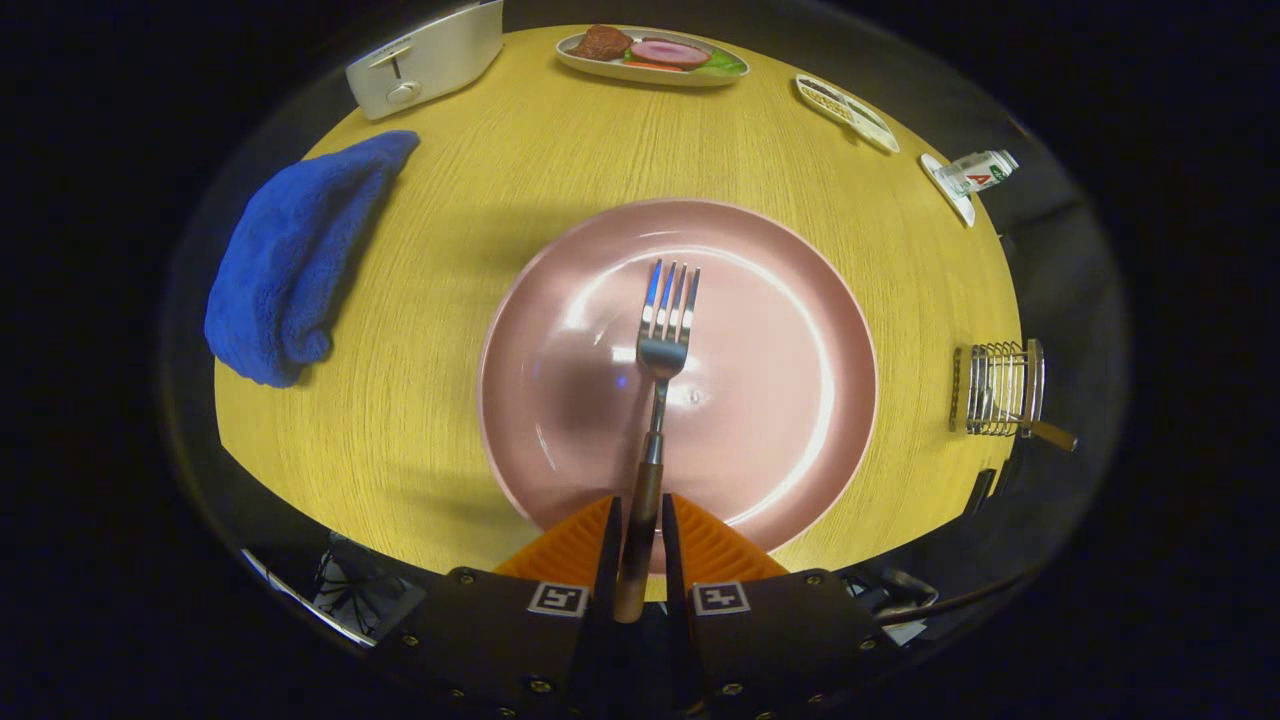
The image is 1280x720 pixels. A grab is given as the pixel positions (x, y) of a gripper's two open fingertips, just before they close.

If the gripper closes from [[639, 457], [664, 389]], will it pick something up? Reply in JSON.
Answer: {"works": false, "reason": "slips"}

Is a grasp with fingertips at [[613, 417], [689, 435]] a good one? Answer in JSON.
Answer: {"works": true}

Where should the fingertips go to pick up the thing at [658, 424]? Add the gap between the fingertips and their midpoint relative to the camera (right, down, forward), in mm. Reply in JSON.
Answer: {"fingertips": [[610, 422], [691, 423]], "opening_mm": 40, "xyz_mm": [1, 28, 155]}

